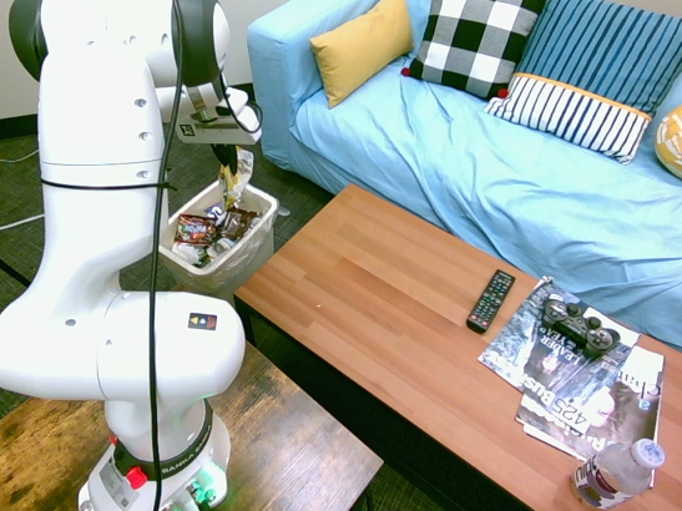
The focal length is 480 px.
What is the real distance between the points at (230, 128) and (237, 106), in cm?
6.5
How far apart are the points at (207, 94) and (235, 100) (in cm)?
12.7
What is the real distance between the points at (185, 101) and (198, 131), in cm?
20.1
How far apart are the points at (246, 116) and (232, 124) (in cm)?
3.6
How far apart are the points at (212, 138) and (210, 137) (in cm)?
0.6
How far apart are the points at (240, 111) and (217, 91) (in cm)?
11.7
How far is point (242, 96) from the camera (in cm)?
100.9
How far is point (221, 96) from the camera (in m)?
0.89
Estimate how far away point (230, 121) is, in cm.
100.3
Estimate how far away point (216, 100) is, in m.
0.89
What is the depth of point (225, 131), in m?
1.04
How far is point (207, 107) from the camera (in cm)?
90.1
